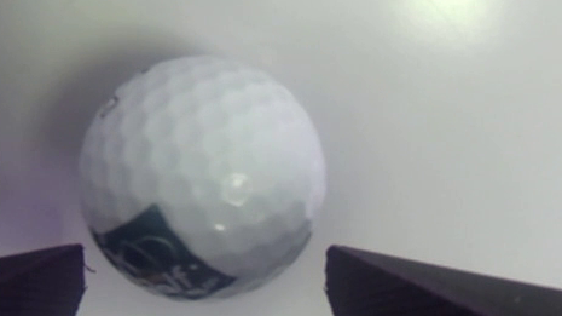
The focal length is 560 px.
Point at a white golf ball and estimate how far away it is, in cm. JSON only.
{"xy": [201, 172], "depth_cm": 9.5}
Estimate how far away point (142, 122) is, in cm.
9.9
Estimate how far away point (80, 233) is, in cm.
12.6
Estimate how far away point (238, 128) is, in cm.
9.7
